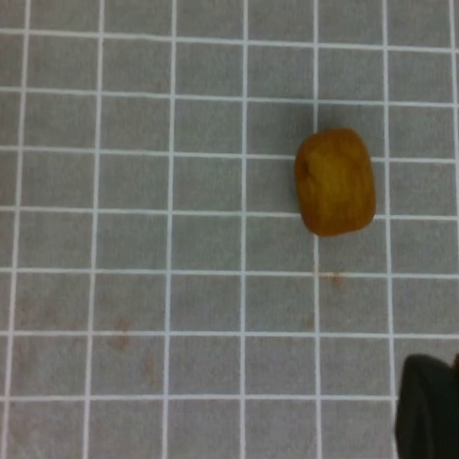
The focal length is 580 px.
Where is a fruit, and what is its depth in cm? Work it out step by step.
Pixel: (334, 183)
Opposite edges: (327, 130), (342, 233)
Size in pixels = sqrt((342 - 327)^2 + (233 - 130)^2) = 104 px
Real size ≈ 6.7 cm
Depth = focal length * real size / size in pixels = 580 * 6.7 / 104 = 37.4 cm
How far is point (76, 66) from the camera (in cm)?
39.5
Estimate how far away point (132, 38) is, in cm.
40.3
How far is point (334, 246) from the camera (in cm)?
40.5
